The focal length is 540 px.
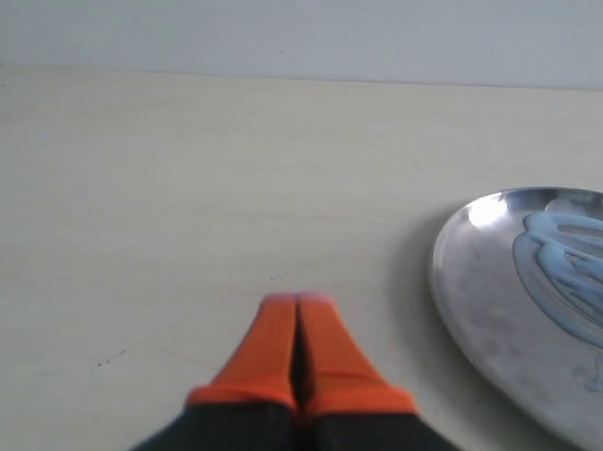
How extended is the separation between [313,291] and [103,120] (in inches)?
11.92

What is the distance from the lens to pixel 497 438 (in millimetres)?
288

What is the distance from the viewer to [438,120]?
568mm

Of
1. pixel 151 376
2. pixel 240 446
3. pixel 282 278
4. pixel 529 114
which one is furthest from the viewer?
pixel 529 114

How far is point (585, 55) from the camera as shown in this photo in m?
0.614

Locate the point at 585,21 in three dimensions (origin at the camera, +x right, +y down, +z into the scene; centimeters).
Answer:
(31.2, -22.5, 58.8)

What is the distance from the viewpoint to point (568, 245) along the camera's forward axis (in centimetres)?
40.6

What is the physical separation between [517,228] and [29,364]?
1.136 ft

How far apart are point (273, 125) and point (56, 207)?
22.1 centimetres

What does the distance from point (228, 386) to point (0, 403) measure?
0.857 feet

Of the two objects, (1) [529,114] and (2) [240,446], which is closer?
(2) [240,446]

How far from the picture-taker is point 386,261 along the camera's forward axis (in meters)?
0.389

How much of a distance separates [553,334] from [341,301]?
0.427 feet

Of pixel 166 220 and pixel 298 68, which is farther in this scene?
pixel 298 68

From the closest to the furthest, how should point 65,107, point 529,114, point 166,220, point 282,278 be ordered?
point 282,278 → point 166,220 → point 65,107 → point 529,114

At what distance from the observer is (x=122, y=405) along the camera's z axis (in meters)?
0.289

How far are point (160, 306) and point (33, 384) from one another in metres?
0.080

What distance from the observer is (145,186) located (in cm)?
44.3

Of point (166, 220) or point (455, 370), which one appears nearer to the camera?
point (455, 370)

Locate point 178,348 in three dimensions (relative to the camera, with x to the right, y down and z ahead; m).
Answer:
(-0.072, 0.071, 0.320)

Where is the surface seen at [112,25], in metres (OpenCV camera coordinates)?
(-0.210, -0.222, 0.586)

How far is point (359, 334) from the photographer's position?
335 mm

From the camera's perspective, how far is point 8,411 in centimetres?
28.3
